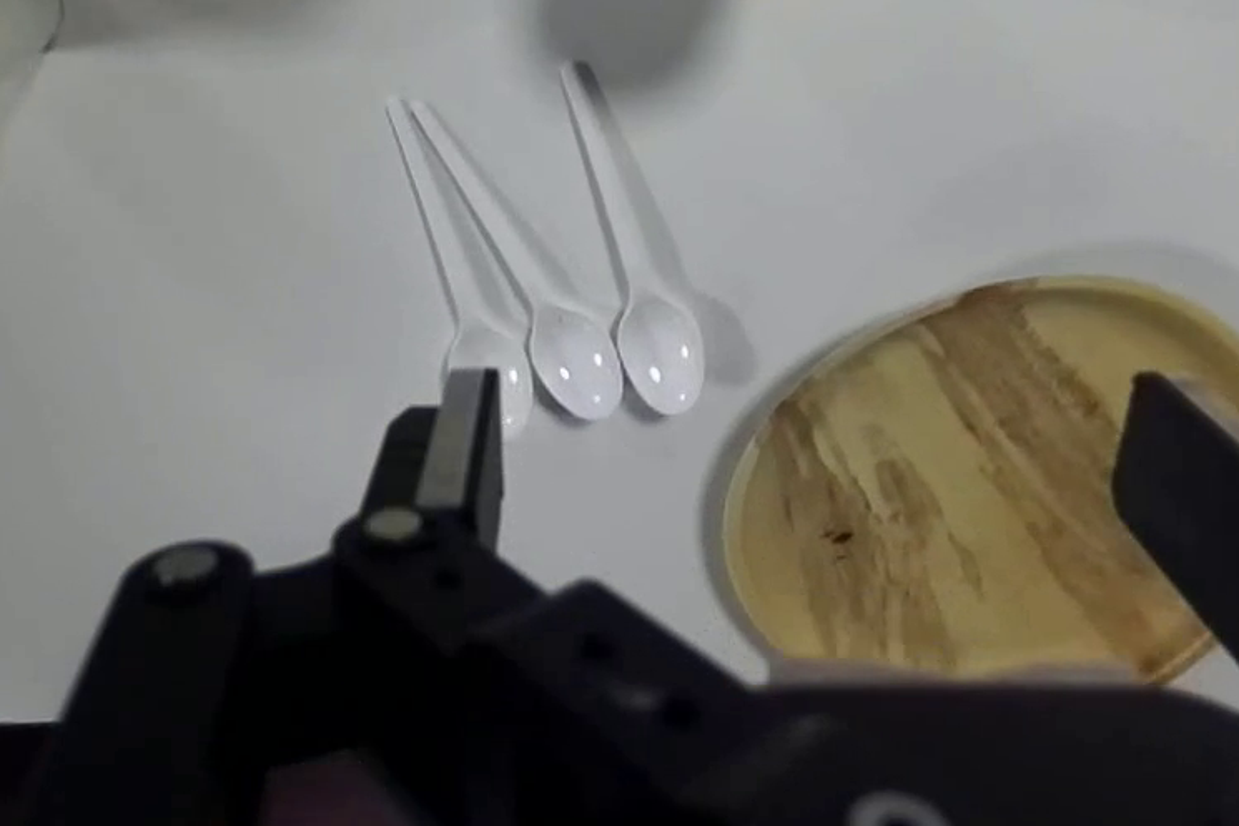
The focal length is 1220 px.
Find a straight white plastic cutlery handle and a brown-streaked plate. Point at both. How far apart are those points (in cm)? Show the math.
Straight white plastic cutlery handle: pixel (526, 270), depth ≈ 52.7 cm
Brown-streaked plate: pixel (933, 552), depth ≈ 56.6 cm
Gap in the image plane ≈ 22.8 cm
Depth gap = 56.6 − 52.7 = 3.9 cm
Straight-line distance = √(gap in the image plane² + depth gap²) = √(22.8² + 3.9²) = 23.1 cm
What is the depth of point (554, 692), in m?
0.088
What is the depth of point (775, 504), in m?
0.556
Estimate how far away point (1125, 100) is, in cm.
49.3
